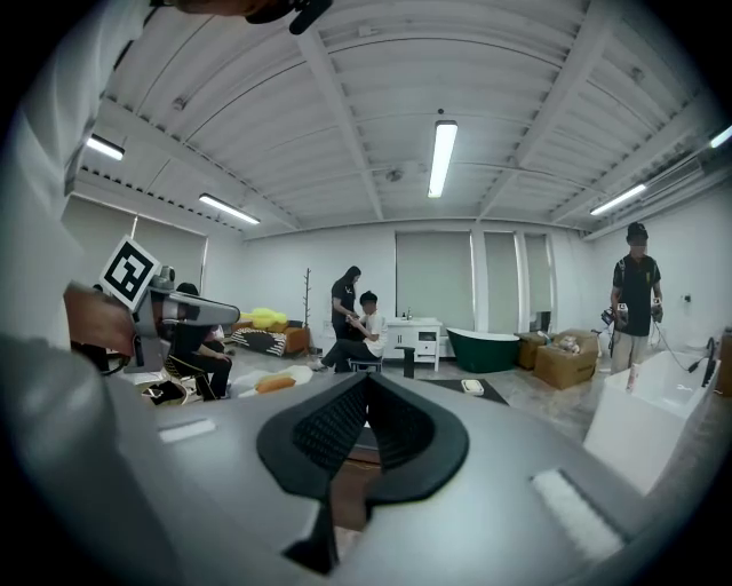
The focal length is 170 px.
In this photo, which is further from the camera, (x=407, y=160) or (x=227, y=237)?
(x=227, y=237)

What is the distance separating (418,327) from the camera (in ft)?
8.574

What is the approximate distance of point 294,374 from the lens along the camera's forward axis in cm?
176.2

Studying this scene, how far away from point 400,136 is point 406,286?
2.435 metres

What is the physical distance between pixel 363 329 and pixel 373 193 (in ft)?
6.202

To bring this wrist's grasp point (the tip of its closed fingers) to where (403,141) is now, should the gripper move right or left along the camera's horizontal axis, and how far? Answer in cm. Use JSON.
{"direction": "right", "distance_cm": 35.6}

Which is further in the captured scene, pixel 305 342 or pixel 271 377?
pixel 305 342

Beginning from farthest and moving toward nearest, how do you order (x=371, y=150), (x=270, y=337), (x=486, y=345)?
(x=270, y=337) → (x=486, y=345) → (x=371, y=150)

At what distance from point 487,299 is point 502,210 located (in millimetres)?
1713

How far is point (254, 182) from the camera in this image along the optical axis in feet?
6.819

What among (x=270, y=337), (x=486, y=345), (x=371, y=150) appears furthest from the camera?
(x=270, y=337)

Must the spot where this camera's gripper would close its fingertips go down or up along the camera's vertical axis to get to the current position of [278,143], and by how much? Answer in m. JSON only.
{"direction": "up", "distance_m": 1.677}

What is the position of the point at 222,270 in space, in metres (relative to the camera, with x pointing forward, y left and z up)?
(3.499, 3.687, 0.448)

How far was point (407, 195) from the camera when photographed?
102.49 inches

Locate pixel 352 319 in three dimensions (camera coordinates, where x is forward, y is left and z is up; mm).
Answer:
(2053, 219, -377)

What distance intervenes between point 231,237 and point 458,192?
205.38 inches

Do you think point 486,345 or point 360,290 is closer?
point 486,345

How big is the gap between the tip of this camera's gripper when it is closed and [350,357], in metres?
2.059

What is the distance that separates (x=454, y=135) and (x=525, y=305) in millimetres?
3206

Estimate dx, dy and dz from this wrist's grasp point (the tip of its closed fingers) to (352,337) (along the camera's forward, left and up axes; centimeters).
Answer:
(204.5, 22.5, -56.5)

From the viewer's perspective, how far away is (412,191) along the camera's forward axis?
2.490 meters

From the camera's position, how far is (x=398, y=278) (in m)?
3.335

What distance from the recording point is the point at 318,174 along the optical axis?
2086 millimetres

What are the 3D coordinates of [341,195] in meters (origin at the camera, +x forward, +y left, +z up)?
(2.619, 0.488, 1.541)

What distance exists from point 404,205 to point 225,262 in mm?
4399

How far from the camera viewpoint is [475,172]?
187.1 centimetres

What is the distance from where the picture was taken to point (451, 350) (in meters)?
2.874
